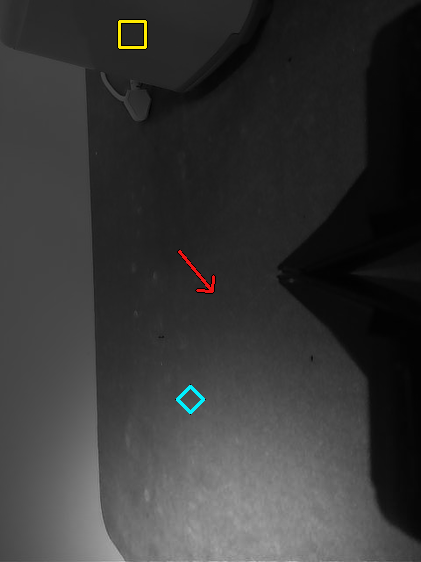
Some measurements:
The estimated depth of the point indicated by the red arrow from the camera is 0.388 metres.
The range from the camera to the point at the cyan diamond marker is 0.425 metres.
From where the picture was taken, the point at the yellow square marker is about 0.298 metres away.
